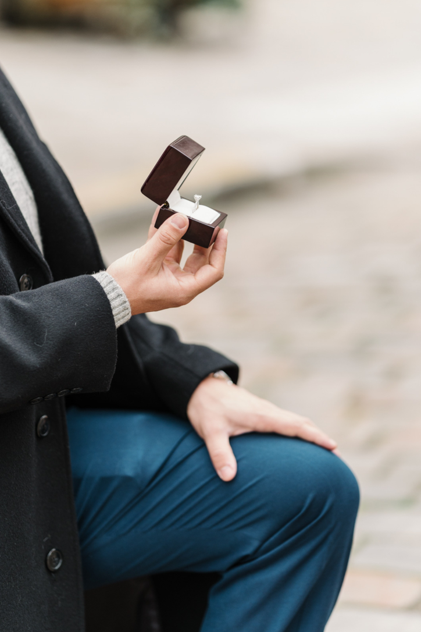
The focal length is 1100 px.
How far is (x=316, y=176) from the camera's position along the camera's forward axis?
8099mm

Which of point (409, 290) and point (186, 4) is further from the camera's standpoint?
point (186, 4)

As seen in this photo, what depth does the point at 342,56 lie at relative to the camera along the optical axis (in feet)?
40.1

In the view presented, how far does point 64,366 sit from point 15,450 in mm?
180

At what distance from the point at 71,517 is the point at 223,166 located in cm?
608

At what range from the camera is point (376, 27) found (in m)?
13.6

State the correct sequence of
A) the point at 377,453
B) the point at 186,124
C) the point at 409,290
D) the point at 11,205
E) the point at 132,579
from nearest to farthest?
the point at 11,205, the point at 132,579, the point at 377,453, the point at 409,290, the point at 186,124

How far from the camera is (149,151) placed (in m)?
8.23

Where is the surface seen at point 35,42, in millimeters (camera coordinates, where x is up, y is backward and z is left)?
(3031, -12012, 1943)

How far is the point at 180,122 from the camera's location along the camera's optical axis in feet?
29.8

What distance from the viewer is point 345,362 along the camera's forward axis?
171 inches

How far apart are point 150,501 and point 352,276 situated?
3.82 meters

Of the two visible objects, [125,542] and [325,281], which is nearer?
[125,542]

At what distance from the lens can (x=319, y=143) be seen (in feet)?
28.4

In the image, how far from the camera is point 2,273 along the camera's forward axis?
1551 mm

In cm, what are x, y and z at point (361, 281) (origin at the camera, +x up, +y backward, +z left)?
(17, -538, -74)

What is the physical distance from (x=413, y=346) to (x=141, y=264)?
120 inches

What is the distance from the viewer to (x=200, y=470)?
1784mm

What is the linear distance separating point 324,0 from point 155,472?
14103 millimetres

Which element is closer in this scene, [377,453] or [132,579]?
[132,579]

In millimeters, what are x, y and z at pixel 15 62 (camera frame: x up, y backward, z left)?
(2584, -11069, 1986)

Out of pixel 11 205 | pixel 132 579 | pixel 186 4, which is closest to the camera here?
pixel 11 205

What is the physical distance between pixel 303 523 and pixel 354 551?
4.10 ft
